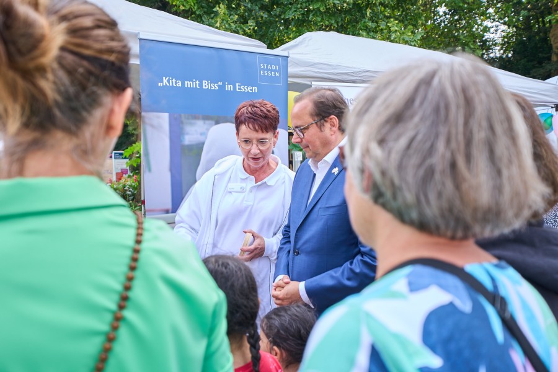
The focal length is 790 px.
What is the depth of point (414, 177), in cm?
160.1
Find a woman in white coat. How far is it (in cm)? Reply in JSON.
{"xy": [243, 200], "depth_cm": 310.2}
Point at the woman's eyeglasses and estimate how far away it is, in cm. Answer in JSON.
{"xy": [250, 144], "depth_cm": 309.2}
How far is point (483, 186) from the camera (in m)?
1.60
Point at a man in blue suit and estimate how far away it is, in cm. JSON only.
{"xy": [320, 214], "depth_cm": 276.4}
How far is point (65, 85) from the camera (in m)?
1.62
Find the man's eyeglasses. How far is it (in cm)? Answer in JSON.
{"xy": [301, 128], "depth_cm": 295.8}
